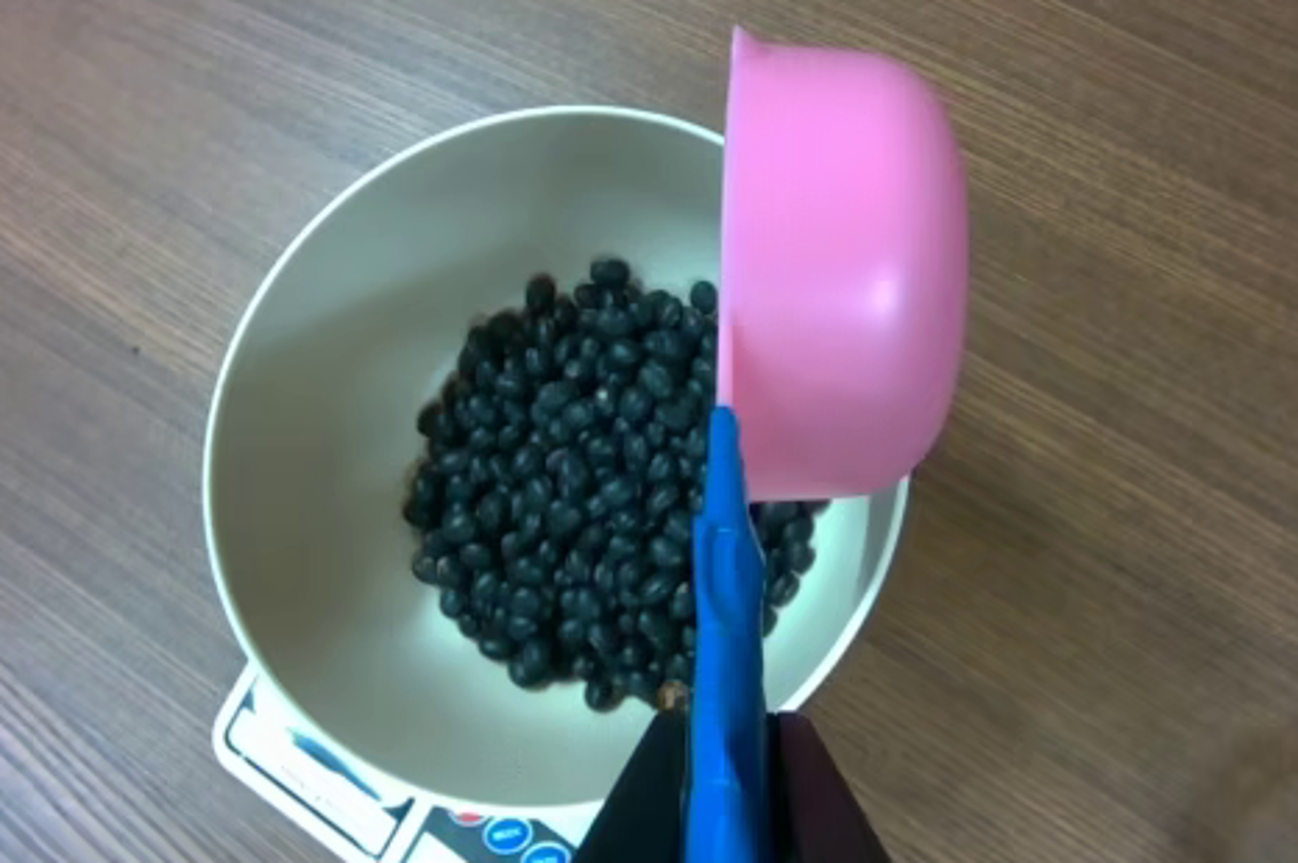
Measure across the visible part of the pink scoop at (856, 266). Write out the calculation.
Physical size ≈ 3.6 cm
Opposite edges: (721, 263), (963, 269)
Apparent size = sqrt((963 - 721)^2 + (269 - 263)^2) = 242 px
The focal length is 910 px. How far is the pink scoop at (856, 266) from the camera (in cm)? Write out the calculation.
Distance from the camera = focal length * physical size / apparent size = 910 * 3.6 / 242 = 13.5 cm
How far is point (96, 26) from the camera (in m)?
0.380
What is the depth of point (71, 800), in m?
0.307
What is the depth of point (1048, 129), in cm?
31.8
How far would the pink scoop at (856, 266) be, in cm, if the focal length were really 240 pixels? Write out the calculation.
Distance from the camera = focal length * physical size / apparent size = 240 * 3.6 / 242 = 3.6 cm
